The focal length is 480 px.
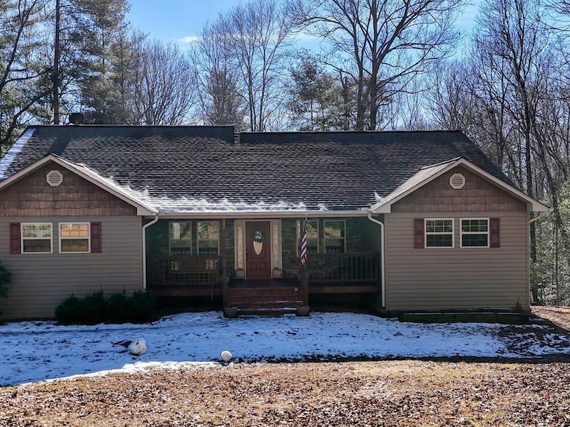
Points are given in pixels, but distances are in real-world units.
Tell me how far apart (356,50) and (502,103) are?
309 inches

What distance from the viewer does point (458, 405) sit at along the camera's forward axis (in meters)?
5.92

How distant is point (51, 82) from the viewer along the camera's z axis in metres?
24.8

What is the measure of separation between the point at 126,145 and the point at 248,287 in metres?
6.97

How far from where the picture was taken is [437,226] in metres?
13.6

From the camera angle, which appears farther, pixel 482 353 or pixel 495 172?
pixel 495 172

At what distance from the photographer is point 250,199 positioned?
1400cm

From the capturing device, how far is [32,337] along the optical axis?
10.1 m

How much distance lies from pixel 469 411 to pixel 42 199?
36.0 ft

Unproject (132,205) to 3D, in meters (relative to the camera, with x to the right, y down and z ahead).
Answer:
(-4.04, -0.21, 12.43)

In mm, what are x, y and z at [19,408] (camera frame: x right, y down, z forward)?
(-3282, 2408, 5613)

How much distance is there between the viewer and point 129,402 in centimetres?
596

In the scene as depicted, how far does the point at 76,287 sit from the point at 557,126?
24.9m

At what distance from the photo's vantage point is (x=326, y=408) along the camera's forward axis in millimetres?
5807

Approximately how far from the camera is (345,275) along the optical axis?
1425cm

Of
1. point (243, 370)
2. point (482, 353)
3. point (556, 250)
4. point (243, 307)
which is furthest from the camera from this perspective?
point (556, 250)

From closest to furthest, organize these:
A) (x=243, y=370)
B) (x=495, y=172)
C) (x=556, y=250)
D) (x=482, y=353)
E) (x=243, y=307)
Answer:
(x=243, y=370)
(x=482, y=353)
(x=243, y=307)
(x=495, y=172)
(x=556, y=250)

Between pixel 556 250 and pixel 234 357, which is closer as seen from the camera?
pixel 234 357

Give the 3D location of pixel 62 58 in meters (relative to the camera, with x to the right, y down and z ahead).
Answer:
(-11.78, -8.19, 24.73)

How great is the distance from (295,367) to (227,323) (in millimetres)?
3512

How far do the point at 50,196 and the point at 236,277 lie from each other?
578 centimetres

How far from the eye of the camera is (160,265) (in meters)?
13.4

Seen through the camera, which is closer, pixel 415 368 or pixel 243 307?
pixel 415 368
